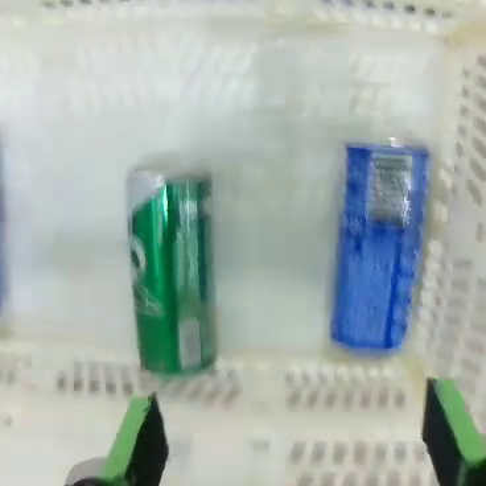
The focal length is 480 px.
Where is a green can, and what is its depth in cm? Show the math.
Location: (172, 247)
Edge pixels: (132, 272), (212, 270)
Apparent size = √((212 − 132)² + (272 − 270)²) = 80 px
Physical size ≈ 5.0 cm
Distance = focal length × physical size ÷ apparent size = 480 × 5.0 ÷ 80 = 30.0 cm
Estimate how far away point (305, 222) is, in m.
0.313
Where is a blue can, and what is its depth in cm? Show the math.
Location: (383, 221)
Edge pixels: (371, 352), (389, 145)
Apparent size = √((389 − 371)² + (352 − 145)²) = 208 px
Physical size ≈ 12.6 cm
Distance = focal length × physical size ÷ apparent size = 480 × 12.6 ÷ 208 = 29.1 cm
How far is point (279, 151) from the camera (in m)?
0.299
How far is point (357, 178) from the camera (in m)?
0.273
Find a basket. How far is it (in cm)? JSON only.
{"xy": [235, 60], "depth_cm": 28.1}
